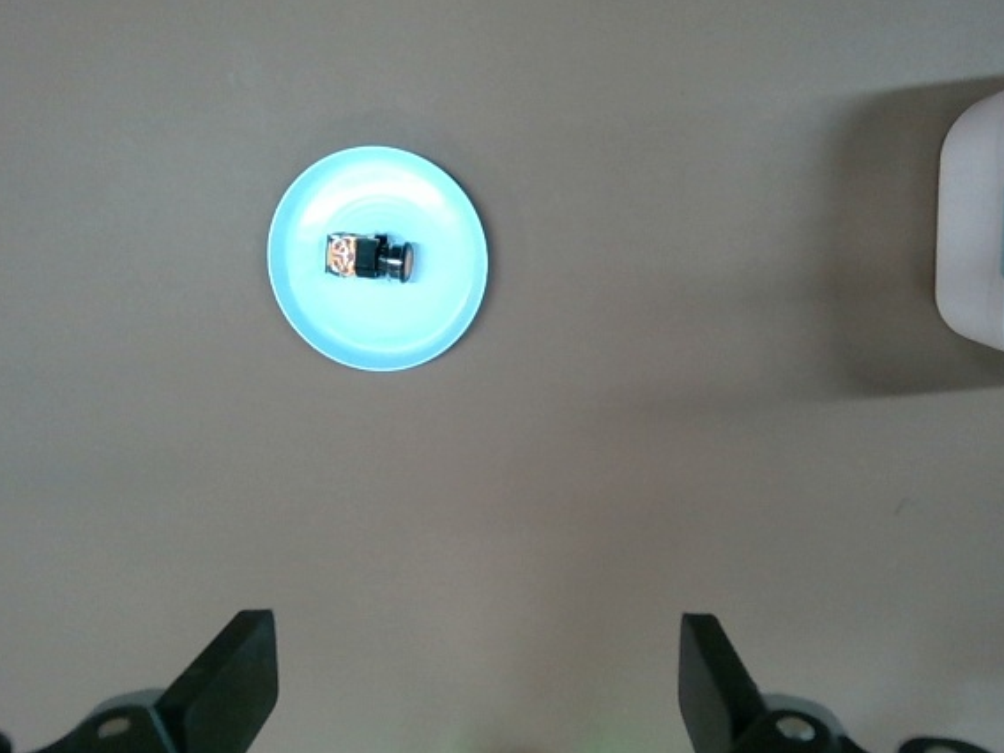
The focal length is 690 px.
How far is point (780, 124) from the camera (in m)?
0.55
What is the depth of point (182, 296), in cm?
59.8
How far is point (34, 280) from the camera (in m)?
0.60
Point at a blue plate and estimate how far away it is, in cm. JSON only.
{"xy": [372, 324], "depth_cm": 59.5}
